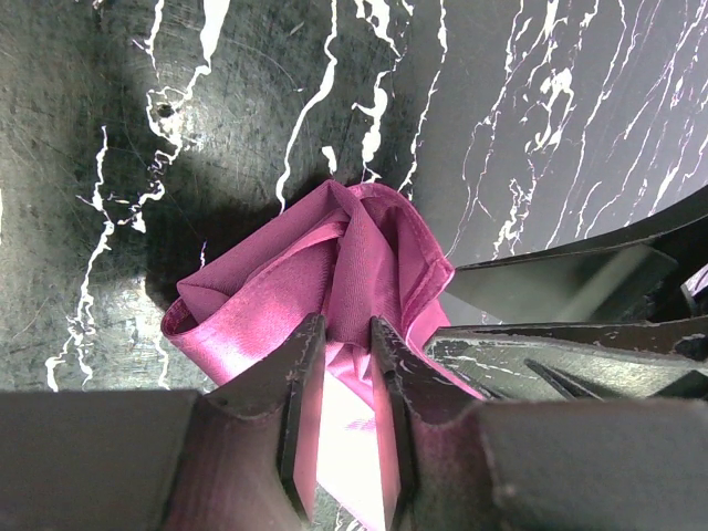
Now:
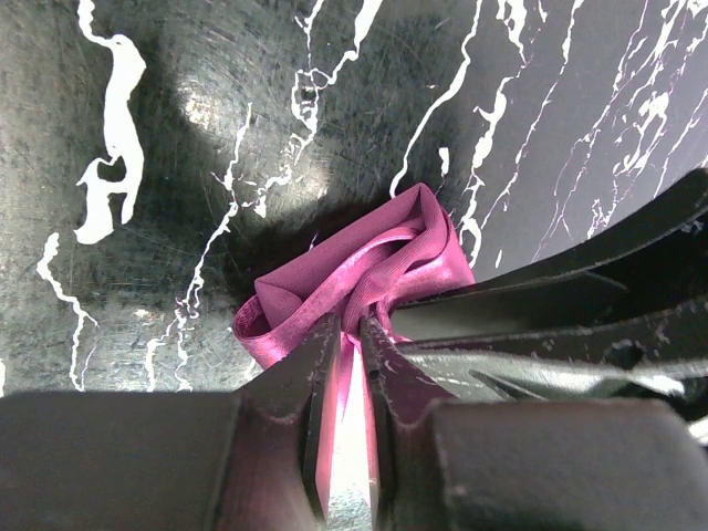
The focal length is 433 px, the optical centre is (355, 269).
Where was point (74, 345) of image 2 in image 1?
out of view
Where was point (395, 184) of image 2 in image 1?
[280, 186]
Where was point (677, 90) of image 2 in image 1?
[579, 65]
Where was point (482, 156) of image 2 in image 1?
[372, 150]
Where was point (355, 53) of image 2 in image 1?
[207, 67]
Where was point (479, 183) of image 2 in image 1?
[375, 176]
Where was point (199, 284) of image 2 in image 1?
[89, 302]
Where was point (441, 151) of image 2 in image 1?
[325, 149]
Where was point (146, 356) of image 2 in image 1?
[47, 374]
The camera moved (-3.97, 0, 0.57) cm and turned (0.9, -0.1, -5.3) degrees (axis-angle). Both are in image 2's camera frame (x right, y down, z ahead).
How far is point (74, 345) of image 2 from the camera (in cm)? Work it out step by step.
Match in image 1: out of view, so can't triangulate
Depth ≈ 12.5 cm
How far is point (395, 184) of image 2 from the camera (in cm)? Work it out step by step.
Match in image 1: (280, 186)
Lens distortion: small
Corrected for the turn = (280, 186) rotated by (-0.9, 0.1, 5.3) degrees = (289, 187)
Shift in x = 289 − 395 = -106 px
Pixels from centre = 289 − 355 = -66 px
Depth = (focal length × move right − pixels from centre × move ahead) ÷ shift = (433 × (-3.97) − (-66) × 0.57) ÷ (-106) = (-1719.01 − (-37.62)) ÷ (-106) = -1681.39 ÷ (-106) = 15.9 cm
